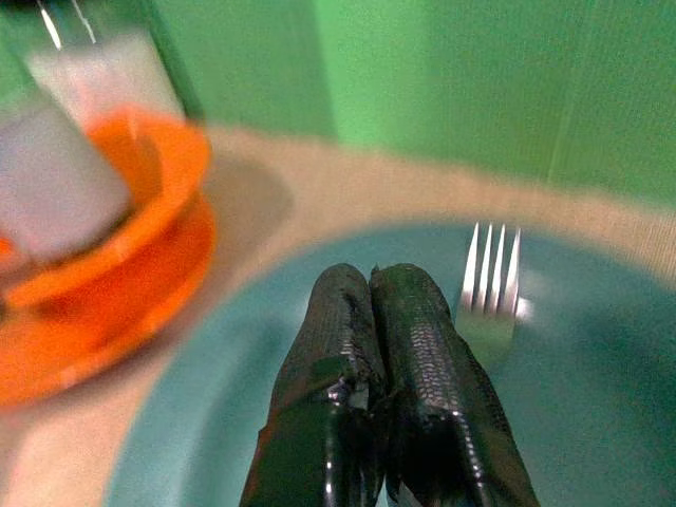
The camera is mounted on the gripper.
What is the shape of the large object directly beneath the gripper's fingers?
Round

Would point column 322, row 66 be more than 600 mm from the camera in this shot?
no

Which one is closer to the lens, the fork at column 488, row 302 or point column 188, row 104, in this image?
fork at column 488, row 302

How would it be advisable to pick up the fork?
Grip it gently by the handle.

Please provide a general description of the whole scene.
A dark two-fingered gripper is positioned over a teal plate on which a metal fork rests. To the left, blurred pale objects sit in orange dishware on a beige surface. A bright green backdrop stands behind the items.

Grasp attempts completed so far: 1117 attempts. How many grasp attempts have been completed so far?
1117 attempts

